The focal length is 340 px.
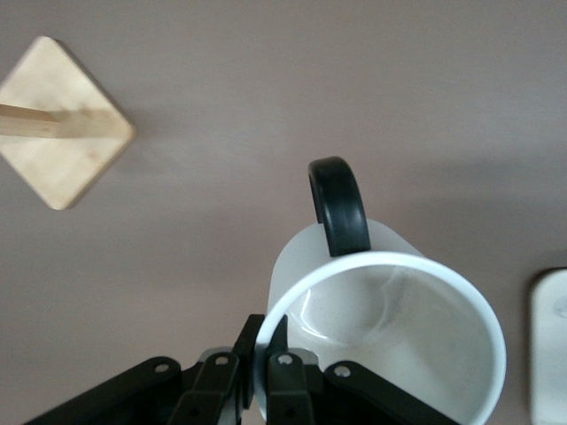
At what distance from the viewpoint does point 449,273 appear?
12.5cm

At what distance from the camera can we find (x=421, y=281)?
18.2 cm

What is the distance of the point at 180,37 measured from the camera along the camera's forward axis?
406 mm

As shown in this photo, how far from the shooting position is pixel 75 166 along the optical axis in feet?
1.446

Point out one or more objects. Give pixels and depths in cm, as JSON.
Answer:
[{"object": "brown tabletop", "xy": [354, 80], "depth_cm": 38.8}]

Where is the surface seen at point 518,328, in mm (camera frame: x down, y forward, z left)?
(136, 411, -281)

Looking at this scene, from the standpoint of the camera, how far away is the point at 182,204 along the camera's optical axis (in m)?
0.442

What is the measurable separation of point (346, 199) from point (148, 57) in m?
0.390

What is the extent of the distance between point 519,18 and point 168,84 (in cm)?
39.5

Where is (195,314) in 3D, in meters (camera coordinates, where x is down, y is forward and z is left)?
(0.134, 0.466, 0.124)

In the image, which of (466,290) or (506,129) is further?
(506,129)

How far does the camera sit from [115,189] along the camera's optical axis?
450 mm

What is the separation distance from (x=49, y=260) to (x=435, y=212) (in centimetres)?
52.2

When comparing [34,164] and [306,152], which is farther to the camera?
[34,164]

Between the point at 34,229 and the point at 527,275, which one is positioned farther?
the point at 34,229

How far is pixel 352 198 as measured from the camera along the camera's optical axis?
5.10 inches

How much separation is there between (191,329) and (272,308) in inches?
15.01

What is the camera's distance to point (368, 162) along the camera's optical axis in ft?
1.318
